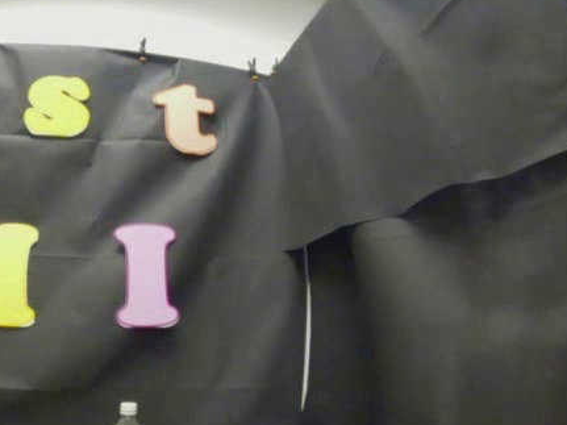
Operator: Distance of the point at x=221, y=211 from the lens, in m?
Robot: around 1.189 meters
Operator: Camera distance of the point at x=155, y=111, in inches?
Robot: around 48.3 inches
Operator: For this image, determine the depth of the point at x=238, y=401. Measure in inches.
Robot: around 40.0 inches
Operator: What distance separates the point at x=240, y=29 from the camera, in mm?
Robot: around 1623 millimeters
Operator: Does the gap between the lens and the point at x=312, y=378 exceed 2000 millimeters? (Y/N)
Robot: N
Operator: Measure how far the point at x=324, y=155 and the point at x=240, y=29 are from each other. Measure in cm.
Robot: around 87.0 centimeters
